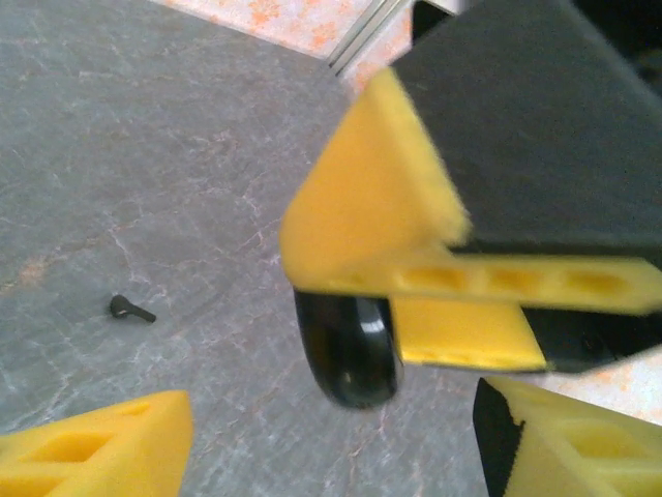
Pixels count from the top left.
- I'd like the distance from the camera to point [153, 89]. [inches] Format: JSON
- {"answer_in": 16.5}
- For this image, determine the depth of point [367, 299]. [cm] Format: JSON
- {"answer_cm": 8.0}
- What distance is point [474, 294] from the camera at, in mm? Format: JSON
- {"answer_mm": 70}
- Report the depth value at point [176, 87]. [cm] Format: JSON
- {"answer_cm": 44.5}
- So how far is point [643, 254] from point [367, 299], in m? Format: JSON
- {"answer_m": 0.044}
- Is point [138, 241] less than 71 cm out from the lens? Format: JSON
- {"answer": true}
